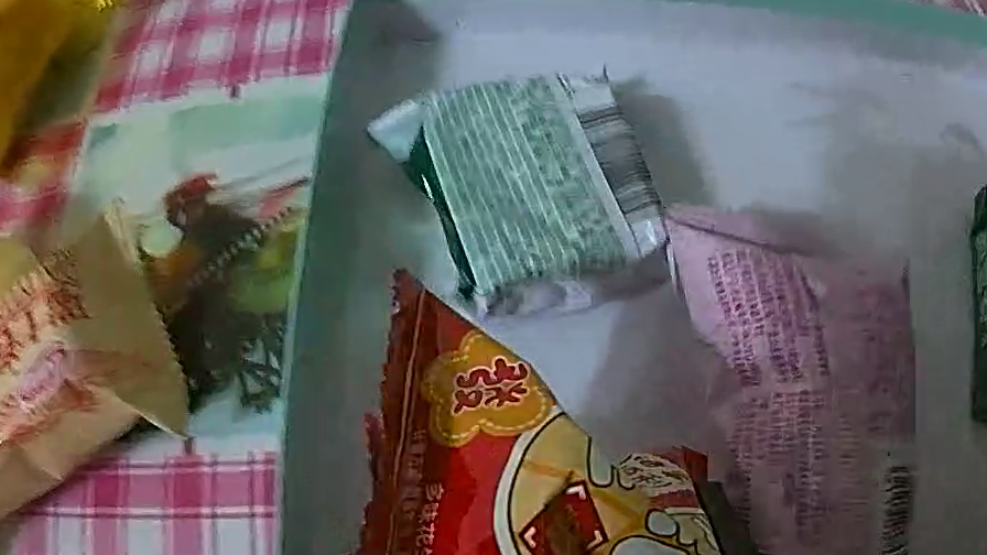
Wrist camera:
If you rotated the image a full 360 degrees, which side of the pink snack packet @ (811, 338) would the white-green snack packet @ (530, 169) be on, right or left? left
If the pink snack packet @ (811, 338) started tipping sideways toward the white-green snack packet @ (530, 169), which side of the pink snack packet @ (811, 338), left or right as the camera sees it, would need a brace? left
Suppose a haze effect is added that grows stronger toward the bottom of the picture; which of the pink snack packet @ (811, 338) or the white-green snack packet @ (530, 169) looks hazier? the pink snack packet
